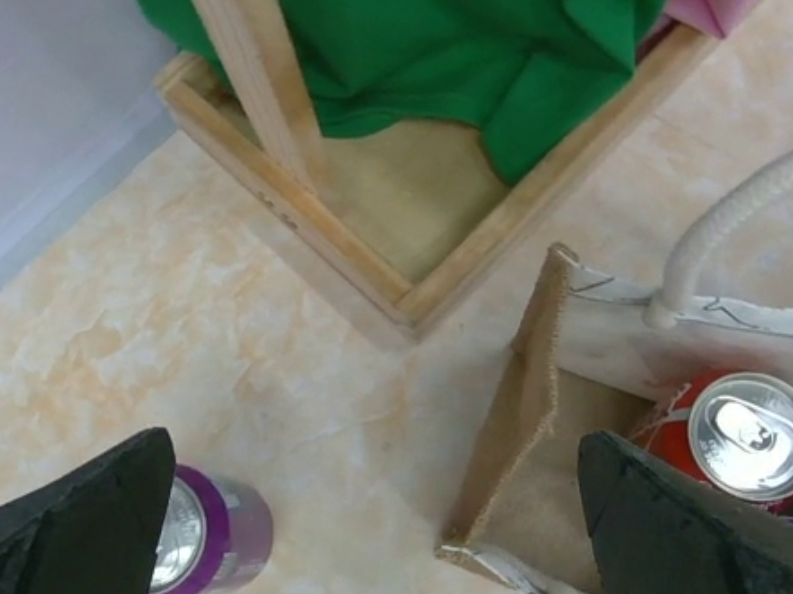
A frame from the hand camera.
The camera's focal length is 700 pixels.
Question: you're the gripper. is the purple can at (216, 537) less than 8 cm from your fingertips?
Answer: no

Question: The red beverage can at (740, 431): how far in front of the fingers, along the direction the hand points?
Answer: Approximately 8.5 cm.

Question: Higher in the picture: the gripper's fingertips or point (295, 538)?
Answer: In the picture, the gripper's fingertips appear higher than point (295, 538).

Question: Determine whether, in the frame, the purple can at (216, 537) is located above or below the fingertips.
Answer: In the frame, the purple can at (216, 537) is below the fingertips.

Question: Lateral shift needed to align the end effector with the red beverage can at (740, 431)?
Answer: Approximately 15.2 cm right.

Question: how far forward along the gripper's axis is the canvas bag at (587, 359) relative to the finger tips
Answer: Close to 17.0 cm.

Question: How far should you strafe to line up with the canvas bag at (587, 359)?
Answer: Approximately 11.7 cm right.

